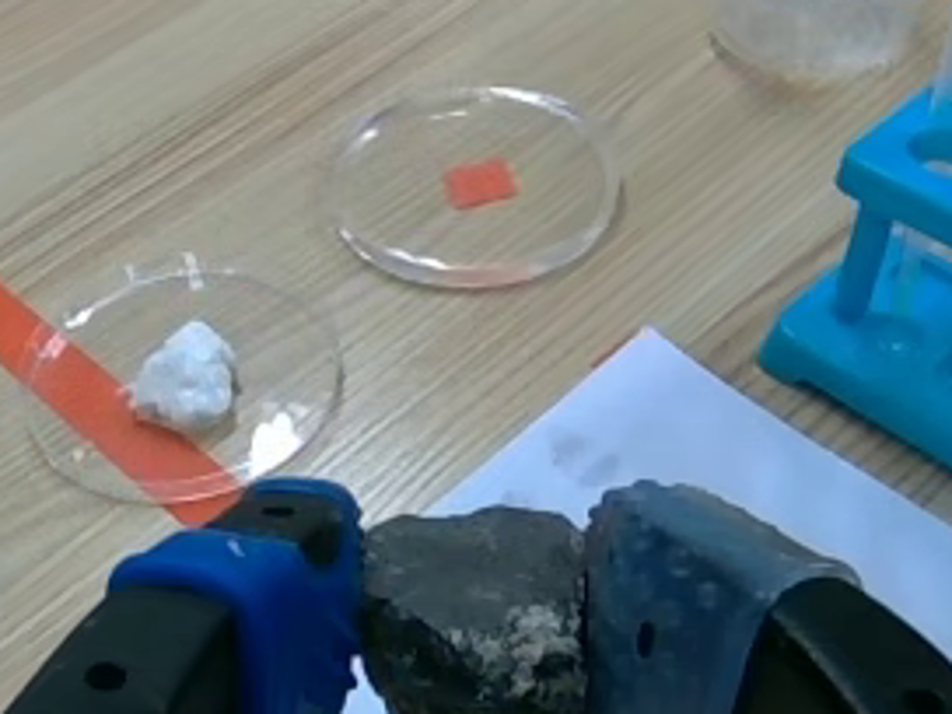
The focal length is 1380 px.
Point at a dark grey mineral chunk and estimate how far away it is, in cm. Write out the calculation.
Pixel: (470, 628)
Endpoints: (361, 634), (581, 627)
Apparent size = √((581 - 361)² + (634 - 627)²) = 220 px
Actual size ≈ 2.3 cm
Distance = focal length · actual size / apparent size = 1380 · 2.3 / 220 = 14.4 cm
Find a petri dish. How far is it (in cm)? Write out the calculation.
Pixel: (470, 190)
Endpoints: (327, 189), (621, 189)
Apparent size = 621 - 327 = 294 px
Actual size ≈ 9.1 cm
Distance = focal length · actual size / apparent size = 1380 · 9.1 / 294 = 42.7 cm
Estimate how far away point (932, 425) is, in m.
0.344
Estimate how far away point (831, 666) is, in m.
0.102
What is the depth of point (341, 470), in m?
0.367
